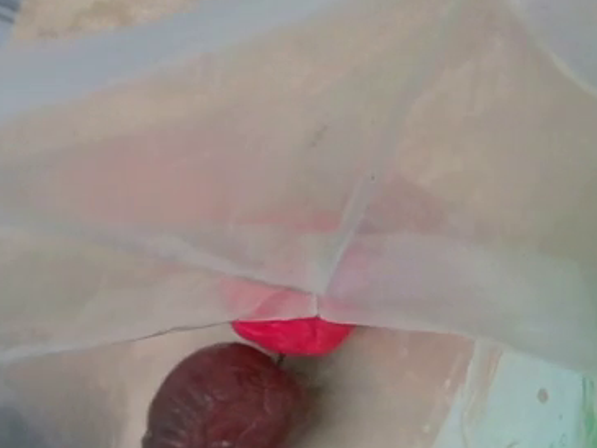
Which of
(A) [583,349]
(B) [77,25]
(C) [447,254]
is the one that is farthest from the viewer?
(B) [77,25]

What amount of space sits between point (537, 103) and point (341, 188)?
97 millimetres

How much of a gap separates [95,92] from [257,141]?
0.126m

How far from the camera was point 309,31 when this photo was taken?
1.172 feet

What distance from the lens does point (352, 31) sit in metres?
0.344

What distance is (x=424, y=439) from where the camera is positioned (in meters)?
0.296

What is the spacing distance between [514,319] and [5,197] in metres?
0.326

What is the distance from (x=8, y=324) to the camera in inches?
16.52

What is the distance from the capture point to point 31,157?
0.417 metres

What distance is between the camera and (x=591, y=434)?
25.7 cm

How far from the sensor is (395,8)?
13.11 inches

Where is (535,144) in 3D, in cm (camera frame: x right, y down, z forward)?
(10.2, -3.4, 28.9)

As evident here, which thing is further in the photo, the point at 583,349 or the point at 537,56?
the point at 537,56

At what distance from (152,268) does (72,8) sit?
0.216 metres

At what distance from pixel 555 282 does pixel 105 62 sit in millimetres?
309

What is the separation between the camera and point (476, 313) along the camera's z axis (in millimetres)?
283

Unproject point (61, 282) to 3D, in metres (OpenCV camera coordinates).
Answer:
(-0.154, 0.038, 0.407)

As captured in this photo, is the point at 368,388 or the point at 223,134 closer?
the point at 368,388

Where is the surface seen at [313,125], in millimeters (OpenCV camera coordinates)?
(7, -51, 345)

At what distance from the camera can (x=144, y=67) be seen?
0.407 metres

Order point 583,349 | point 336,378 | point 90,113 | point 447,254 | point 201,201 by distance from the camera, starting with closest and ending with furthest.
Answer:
point 583,349, point 447,254, point 336,378, point 201,201, point 90,113

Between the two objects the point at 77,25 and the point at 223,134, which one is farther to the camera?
the point at 77,25
